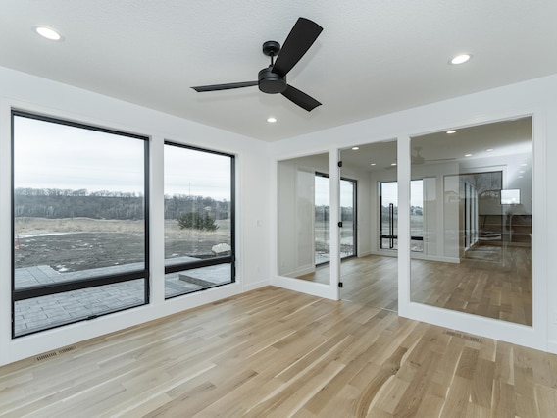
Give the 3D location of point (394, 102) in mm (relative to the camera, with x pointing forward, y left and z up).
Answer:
(3413, -1443, 1317)

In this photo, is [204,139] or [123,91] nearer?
[123,91]

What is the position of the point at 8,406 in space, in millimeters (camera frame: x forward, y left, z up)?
(2033, 1959, -1435)

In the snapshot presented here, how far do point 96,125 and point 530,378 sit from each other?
496 cm

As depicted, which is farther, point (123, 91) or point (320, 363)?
point (123, 91)

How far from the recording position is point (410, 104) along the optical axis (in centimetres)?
348

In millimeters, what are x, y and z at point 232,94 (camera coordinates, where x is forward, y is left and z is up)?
(3186, 520, 1311)

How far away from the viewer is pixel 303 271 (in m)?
5.05

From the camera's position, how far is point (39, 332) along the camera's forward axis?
2843mm

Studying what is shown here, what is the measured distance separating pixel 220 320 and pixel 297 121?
2.96 m

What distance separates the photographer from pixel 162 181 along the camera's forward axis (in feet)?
12.5

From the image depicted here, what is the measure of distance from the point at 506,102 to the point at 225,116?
3.35 m

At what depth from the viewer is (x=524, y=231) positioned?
9.91 ft

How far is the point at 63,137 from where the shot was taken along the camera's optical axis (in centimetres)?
308

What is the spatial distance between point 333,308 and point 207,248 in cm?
216

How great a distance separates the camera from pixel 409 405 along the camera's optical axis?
6.58 feet

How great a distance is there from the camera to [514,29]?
80.6 inches

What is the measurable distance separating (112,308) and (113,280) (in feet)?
1.13

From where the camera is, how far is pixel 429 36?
213 cm

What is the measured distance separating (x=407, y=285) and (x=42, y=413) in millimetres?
3816

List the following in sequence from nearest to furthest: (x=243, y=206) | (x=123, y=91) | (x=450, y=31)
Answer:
(x=450, y=31)
(x=123, y=91)
(x=243, y=206)

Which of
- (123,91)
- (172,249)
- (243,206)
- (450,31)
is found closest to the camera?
(450,31)

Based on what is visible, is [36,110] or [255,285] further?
[255,285]
